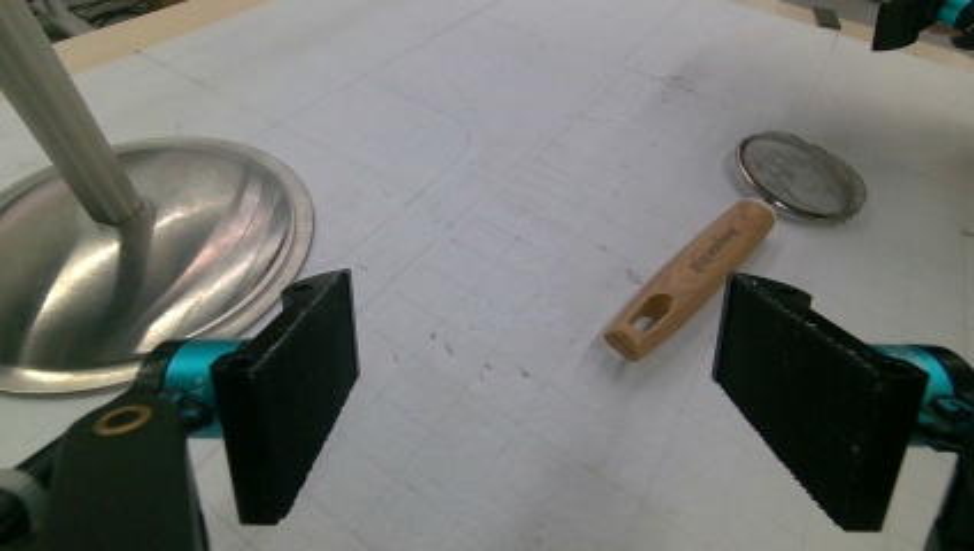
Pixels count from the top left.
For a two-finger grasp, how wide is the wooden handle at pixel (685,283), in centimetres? 2.2 cm
